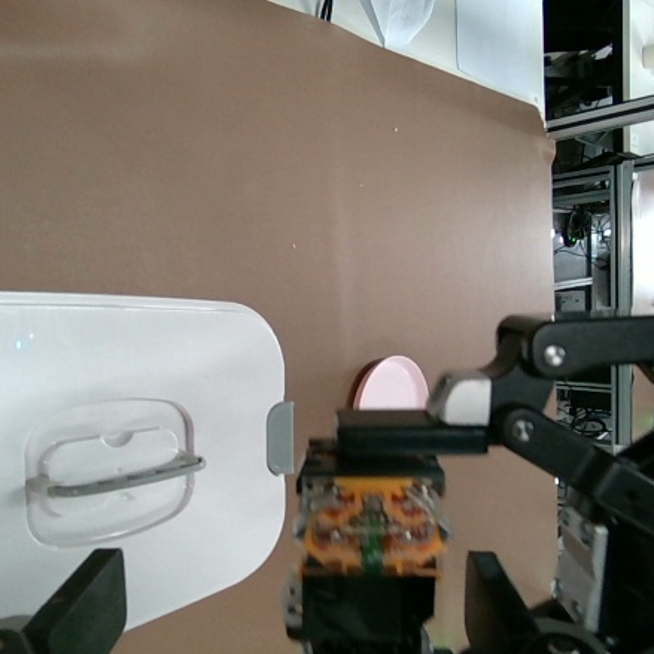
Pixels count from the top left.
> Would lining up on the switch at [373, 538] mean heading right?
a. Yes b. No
a
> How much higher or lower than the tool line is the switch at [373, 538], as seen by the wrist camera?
Up by 17 millimeters
